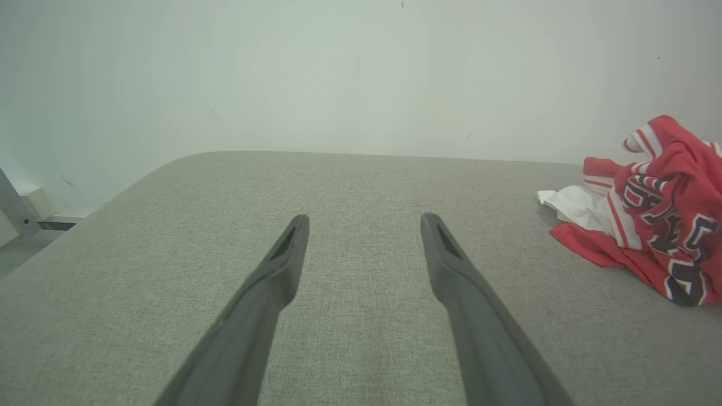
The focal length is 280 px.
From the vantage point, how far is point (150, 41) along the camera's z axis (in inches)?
21.48

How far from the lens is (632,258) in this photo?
247mm

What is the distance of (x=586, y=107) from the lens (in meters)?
0.61

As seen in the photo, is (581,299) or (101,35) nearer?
(581,299)

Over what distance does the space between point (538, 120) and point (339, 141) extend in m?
0.47

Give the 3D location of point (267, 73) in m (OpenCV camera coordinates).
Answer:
(-0.200, -0.304, 0.580)

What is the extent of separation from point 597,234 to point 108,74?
91.3cm

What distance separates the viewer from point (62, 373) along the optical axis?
17.1 cm

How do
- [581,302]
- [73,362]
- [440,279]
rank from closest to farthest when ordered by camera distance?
[440,279]
[73,362]
[581,302]

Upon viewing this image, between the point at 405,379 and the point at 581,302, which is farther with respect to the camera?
the point at 581,302

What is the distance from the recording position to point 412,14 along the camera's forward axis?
1.727 feet

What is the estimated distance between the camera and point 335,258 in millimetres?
254

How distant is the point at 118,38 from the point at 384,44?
1.820 ft

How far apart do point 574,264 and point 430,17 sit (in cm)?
51.9

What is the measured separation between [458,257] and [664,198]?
24.6 centimetres

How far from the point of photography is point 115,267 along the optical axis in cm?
24.5

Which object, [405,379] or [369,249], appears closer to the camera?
[405,379]

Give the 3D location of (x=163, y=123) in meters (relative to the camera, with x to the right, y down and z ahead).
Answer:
(-0.467, -0.217, 0.630)

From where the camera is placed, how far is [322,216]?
11.96 inches

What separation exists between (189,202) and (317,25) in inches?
17.10

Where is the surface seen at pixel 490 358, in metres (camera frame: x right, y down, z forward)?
(0.029, 0.033, 0.061)

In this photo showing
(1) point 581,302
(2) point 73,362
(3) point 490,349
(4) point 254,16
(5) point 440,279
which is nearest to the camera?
(3) point 490,349

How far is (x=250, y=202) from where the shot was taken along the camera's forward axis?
1.081 feet
